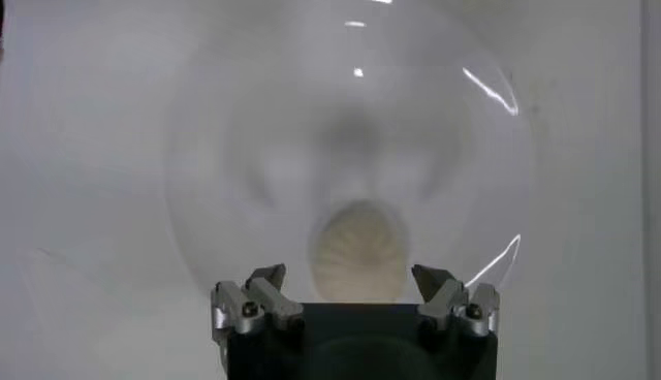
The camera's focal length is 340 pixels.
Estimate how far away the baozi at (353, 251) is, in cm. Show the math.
True size ~ 9.0 cm
Edges: (309, 251), (408, 251)
Apparent size = 408 - 309 = 99 px
Depth = focal length * true size / apparent size = 340 * 9.0 / 99 = 30.9 cm
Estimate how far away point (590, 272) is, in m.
0.332
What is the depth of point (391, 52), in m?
0.303
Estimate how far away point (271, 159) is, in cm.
29.4
